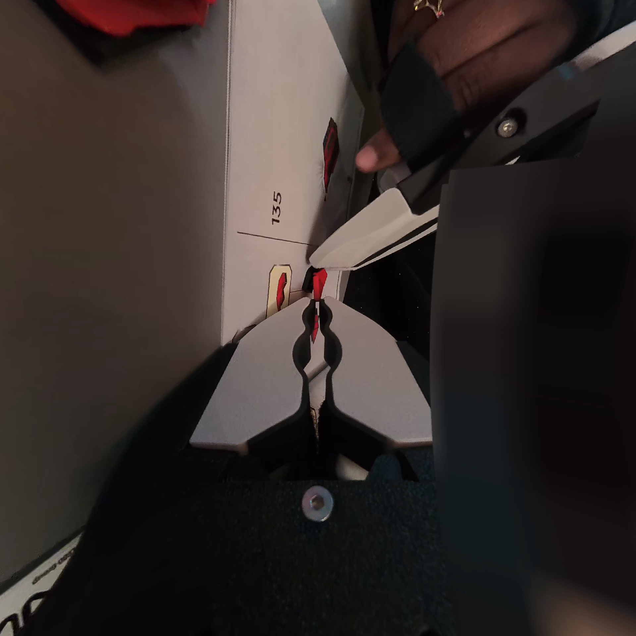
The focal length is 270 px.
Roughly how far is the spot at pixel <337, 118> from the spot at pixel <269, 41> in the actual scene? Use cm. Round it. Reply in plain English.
I'd say 7cm.
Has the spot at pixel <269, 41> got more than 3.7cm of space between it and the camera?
yes
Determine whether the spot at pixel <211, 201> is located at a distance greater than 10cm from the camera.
no
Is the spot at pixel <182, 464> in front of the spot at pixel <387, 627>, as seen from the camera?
no
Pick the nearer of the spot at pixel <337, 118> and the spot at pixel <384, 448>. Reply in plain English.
The spot at pixel <384, 448>, I think.
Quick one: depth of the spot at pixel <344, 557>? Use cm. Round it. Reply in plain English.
Around 4cm.
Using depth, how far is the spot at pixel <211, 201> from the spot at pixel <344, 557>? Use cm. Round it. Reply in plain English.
Estimated: 9cm.
